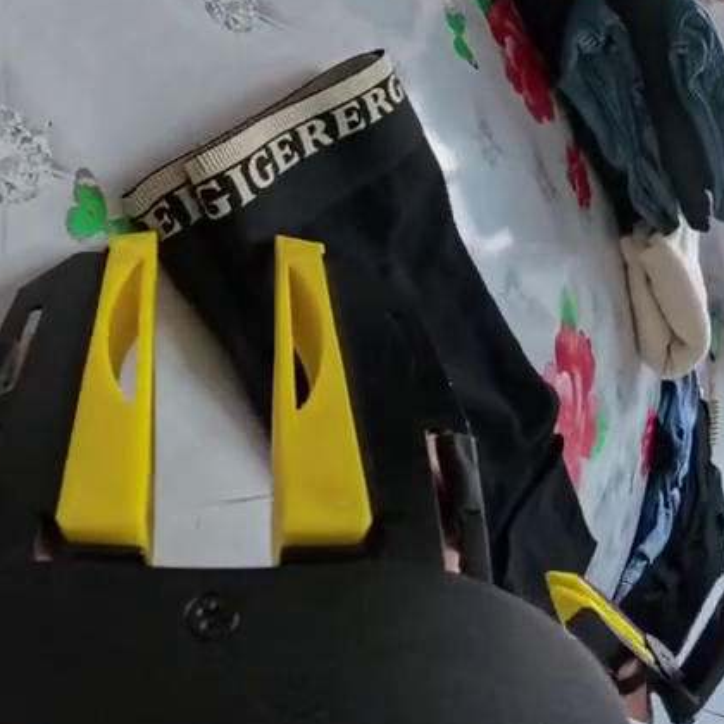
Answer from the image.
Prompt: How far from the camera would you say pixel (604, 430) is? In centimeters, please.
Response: 62.0

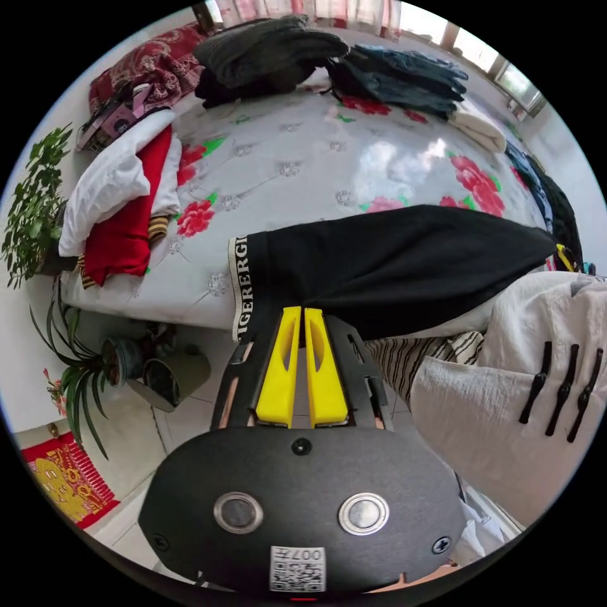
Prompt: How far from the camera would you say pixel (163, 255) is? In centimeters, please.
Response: 24.8

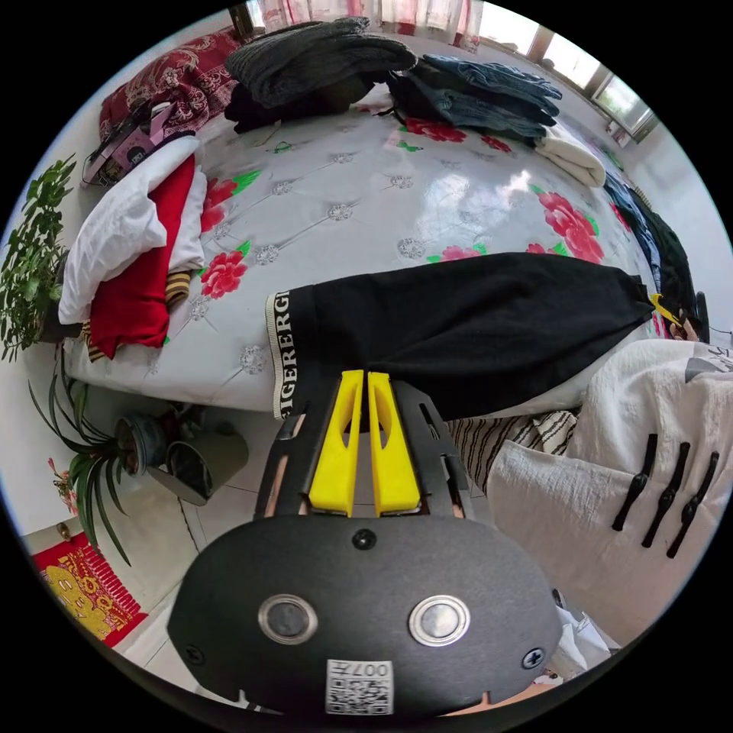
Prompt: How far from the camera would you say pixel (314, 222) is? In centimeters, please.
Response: 25.1

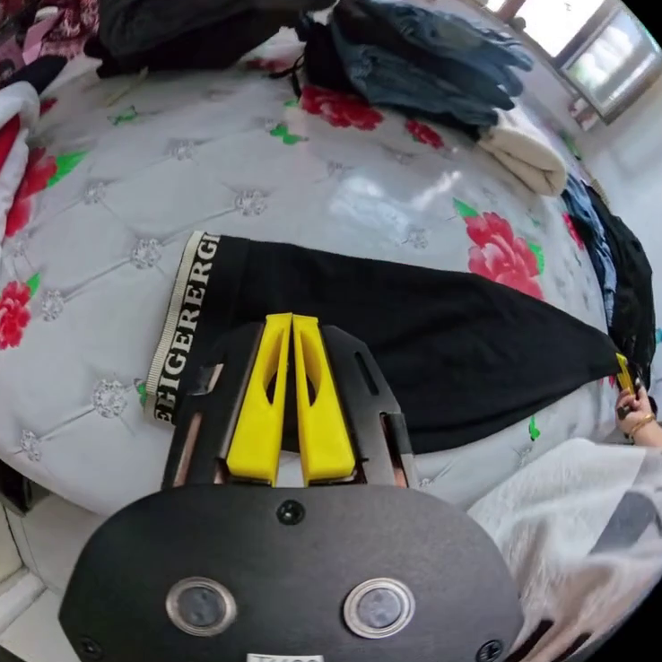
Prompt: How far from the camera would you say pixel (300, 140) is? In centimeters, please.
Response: 27.1

